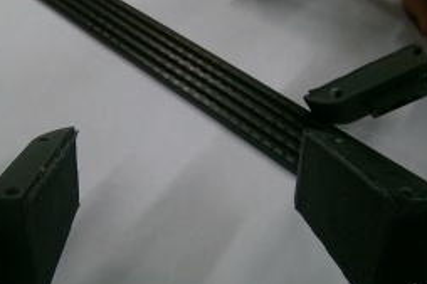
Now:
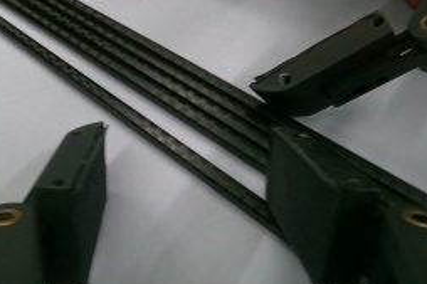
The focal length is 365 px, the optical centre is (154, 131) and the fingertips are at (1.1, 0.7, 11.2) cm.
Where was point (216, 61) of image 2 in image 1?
[264, 73]
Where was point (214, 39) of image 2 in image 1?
[260, 54]
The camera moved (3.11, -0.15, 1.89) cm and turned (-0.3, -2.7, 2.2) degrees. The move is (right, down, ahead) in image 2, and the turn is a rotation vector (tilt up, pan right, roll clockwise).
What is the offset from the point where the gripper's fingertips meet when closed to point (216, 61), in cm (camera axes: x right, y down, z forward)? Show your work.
Same point in image 1: (264, 73)
Lens distortion: small
Corrected for the turn = (264, 73) rotated by (0.3, 2.7, -2.2) degrees = (281, 66)
Disparity in x = 281 - 216 = 65 px
Pixels from centre = 281 - 154 = 127 px
Depth = (focal length * move right - pixels from centre * move ahead) / disparity = (365 * 3.11 - 127 * 1.89) / 65 = (1135.15 - 240.03) / 65 = 895.12 / 65 = 13.8 cm
Right of the camera = (x - centre x) * depth / focal length = (216 - 154) * 13.8 / 365 = 2.3 cm
Down from the camera = (y - centre y) * depth / focal length = (61 - 131) * 13.8 / 365 = -2.6 cm
From the fingertips = (right, down, depth) - fingertips = (2.3, -2.6, 13.8) - (1.1, 0.7, 11.2) = (1.2, -3.3, 2.6) cm
Would the fingertips close on that exact spot? no
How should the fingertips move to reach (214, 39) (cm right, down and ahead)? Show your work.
Same point in image 1: (260, 54)
Lens distortion: small
Corrected for the turn = (260, 54) rotated by (0.3, 2.7, -2.2) degrees = (276, 46)
Disparity in x = 276 - 214 = 62 px
Pixels from centre = 276 - 154 = 122 px
Depth = (focal length * move right - pixels from centre * move ahead) / disparity = (365 * 3.11 - 122 * 1.89) / 62 = (1135.15 - 230.58) / 62 = 904.57 / 62 = 14.6 cm
Right of the camera = (x - centre x) * depth / focal length = (214 - 154) * 14.6 / 365 = 2.4 cm
Down from the camera = (y - centre y) * depth / focal length = (39 - 131) * 14.6 / 365 = -3.7 cm
From the fingertips = (right, down, depth) - fingertips = (2.4, -3.7, 14.6) - (1.1, 0.7, 11.2) = (1.3, -4.4, 3.4) cm
Would the fingertips close on that exact spot? no
